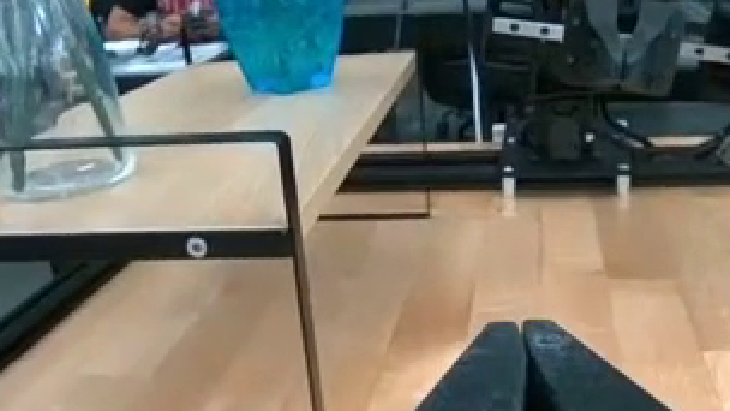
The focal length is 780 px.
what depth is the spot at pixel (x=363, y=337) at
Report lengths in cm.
Looks like 50.2 centimetres.
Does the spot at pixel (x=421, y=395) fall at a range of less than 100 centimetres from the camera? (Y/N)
Y
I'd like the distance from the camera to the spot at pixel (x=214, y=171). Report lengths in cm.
The depth is 35.6 centimetres.
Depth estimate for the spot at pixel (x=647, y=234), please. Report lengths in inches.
About 24.4 inches.
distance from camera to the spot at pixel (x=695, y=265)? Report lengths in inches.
Roughly 21.9 inches.
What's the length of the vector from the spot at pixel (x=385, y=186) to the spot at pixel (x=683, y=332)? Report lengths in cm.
37.4 centimetres or so.
